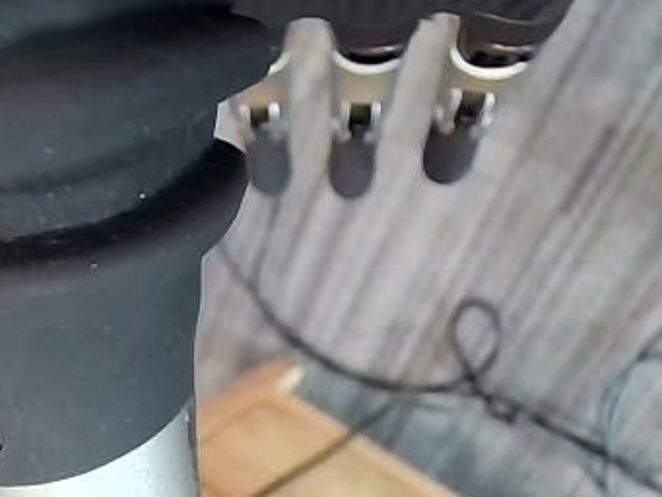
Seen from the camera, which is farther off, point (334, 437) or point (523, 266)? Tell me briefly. Point (523, 266) sits farther back.
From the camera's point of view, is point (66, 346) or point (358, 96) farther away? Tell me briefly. That would be point (358, 96).
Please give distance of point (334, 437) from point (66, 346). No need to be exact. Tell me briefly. Approximately 45 cm.
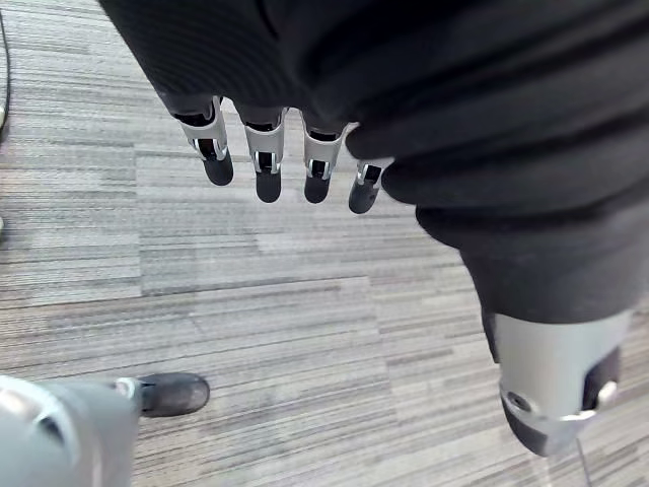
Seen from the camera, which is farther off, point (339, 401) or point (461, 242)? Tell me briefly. Point (339, 401) sits farther back.
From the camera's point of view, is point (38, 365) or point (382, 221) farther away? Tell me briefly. That would be point (382, 221).
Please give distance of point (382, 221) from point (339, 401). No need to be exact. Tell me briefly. Approximately 42 cm.
